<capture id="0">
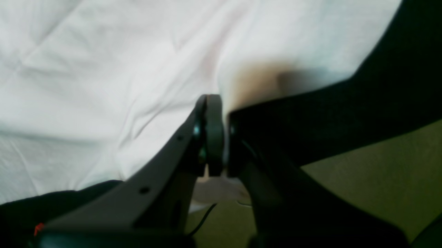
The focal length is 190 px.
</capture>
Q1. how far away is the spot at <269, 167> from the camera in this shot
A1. 6.9 centimeters

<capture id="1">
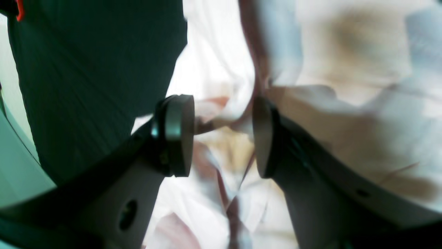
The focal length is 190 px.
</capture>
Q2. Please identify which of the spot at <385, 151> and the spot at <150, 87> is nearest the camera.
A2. the spot at <385, 151>

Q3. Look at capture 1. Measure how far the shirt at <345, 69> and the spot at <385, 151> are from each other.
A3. 5.5 centimeters

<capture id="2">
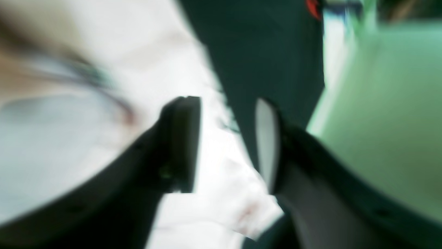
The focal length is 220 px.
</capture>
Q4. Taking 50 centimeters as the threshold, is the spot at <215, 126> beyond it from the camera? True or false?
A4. false

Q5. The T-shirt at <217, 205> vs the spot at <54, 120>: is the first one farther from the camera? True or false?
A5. true

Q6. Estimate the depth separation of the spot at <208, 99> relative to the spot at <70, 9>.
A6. 10.9 centimeters

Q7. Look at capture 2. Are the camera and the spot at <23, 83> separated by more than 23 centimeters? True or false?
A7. false

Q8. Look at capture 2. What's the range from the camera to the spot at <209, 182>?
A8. 28.1 centimeters

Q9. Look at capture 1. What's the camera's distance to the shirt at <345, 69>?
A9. 10.9 centimeters

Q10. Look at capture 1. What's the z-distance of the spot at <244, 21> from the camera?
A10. 12.5 centimeters

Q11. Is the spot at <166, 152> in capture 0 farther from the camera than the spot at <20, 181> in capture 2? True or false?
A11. false

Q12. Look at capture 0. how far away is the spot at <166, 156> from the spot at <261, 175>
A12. 3.8 centimeters

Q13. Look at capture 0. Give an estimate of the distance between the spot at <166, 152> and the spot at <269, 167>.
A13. 4.0 centimeters

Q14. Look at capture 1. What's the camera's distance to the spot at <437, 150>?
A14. 10.1 centimeters

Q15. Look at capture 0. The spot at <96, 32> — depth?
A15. 13.7 centimeters

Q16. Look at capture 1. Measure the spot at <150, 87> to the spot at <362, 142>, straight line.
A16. 19.2 centimeters

